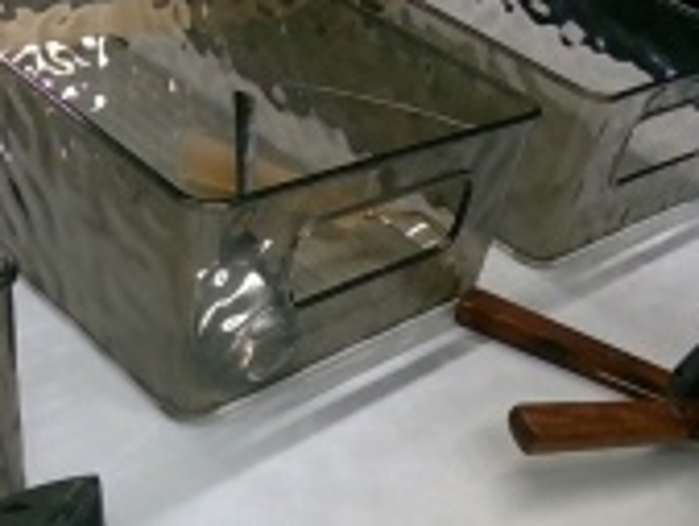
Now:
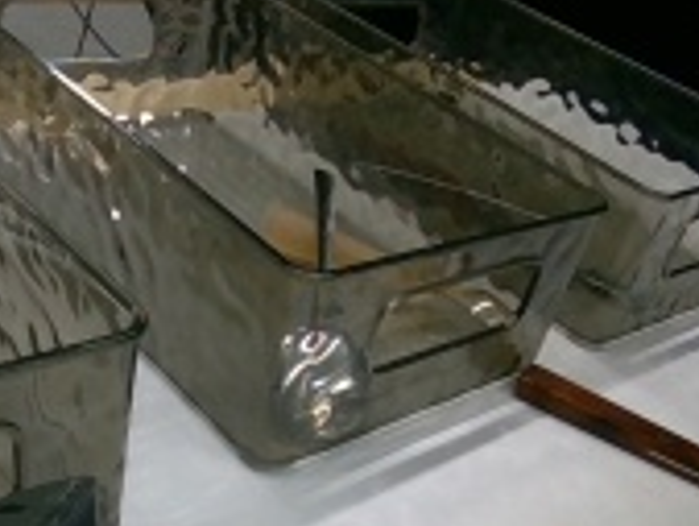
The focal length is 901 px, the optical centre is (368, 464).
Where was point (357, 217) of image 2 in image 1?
[281, 139]
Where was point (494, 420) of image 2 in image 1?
[434, 349]
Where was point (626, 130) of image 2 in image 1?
[570, 30]
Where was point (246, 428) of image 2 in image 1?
[163, 376]
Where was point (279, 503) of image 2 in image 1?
[202, 453]
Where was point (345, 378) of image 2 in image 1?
[264, 316]
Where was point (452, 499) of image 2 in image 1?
[390, 436]
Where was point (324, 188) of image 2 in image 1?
[243, 110]
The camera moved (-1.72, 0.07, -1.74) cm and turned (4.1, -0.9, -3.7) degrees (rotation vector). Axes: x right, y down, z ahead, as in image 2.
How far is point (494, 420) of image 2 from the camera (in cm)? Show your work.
Match in image 1: (434, 349)
Lens distortion: small
Without the rotation = (434, 349) rotated by (-4.1, 0.9, 3.7) degrees = (453, 419)
Parallax in x = 453 - 494 = -41 px
Pixels from centre = 453 - 368 = 85 px
Depth = (focal length * move right - pixels from centre * move ahead) / parallax = (901 * (-1.72) - 85 * (-1.74)) / (-41) = (-1549.72 - (-147.9)) / (-41) = -1401.82 / (-41) = 34.2 cm
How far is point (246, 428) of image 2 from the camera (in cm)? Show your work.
Match in image 1: (163, 376)
Lens distortion: small
Without the rotation = (163, 376) rotated by (-4.1, 0.9, 3.7) degrees = (183, 428)
Parallax in x = 183 - 246 = -63 px
Pixels from centre = 183 - 368 = -185 px
Depth = (focal length * move right - pixels from centre * move ahead) / parallax = (901 * (-1.72) - (-185) * (-1.74)) / (-63) = (-1549.72 - 321.9) / (-63) = -1871.62 / (-63) = 29.7 cm
